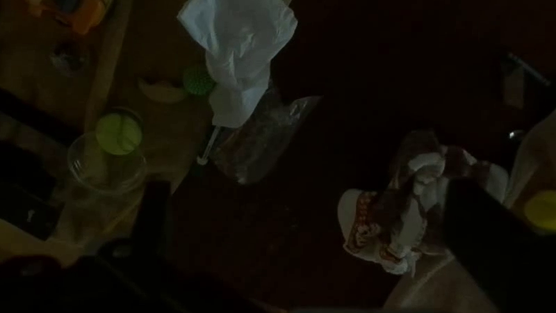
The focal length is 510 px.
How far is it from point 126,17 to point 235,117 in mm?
179

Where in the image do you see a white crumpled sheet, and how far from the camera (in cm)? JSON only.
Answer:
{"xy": [243, 28], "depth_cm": 56.3}

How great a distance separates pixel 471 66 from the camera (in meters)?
0.64

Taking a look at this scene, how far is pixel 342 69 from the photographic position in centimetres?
64.4

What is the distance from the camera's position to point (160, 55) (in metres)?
0.62

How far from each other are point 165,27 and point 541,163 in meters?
0.52

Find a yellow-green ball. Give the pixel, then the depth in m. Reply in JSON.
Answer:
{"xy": [119, 133], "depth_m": 0.626}

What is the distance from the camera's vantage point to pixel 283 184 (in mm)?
773

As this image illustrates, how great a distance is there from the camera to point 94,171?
724 mm

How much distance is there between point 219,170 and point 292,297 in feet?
1.05

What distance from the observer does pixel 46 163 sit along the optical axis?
0.72 m

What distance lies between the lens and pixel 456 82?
2.160 feet

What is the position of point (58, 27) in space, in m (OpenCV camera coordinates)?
(-0.267, -0.157, 0.589)

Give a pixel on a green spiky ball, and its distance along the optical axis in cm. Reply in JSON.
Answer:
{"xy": [199, 80], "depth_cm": 61.9}

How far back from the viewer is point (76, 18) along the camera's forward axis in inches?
21.03

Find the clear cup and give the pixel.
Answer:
(107, 174)

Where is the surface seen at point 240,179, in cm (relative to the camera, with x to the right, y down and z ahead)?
(-5.3, 3.2, 71.2)

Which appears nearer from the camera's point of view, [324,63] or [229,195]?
[324,63]

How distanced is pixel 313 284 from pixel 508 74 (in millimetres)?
477

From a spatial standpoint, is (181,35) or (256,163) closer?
(181,35)

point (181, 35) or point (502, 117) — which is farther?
point (502, 117)
